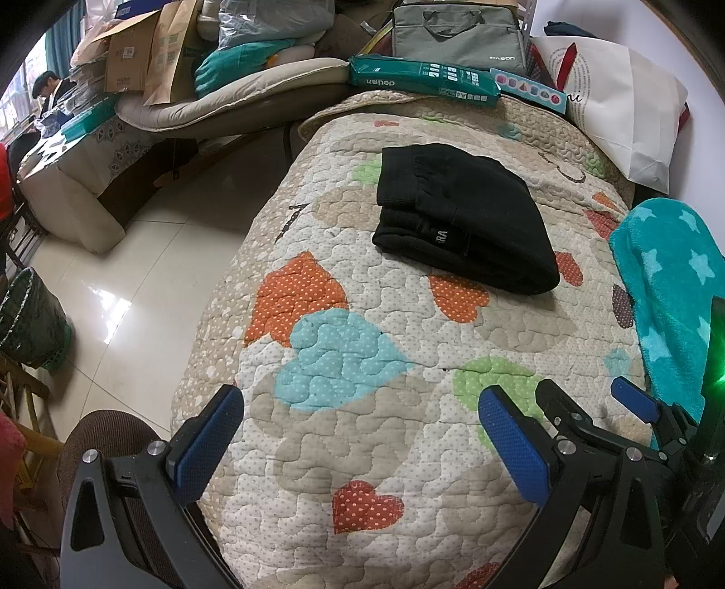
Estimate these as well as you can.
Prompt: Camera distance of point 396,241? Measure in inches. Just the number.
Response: 9.6

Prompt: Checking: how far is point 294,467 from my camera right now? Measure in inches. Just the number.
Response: 6.4

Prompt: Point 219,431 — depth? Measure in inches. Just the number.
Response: 3.1

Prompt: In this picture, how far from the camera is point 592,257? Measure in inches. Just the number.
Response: 11.6

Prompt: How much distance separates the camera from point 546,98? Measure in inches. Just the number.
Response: 16.9

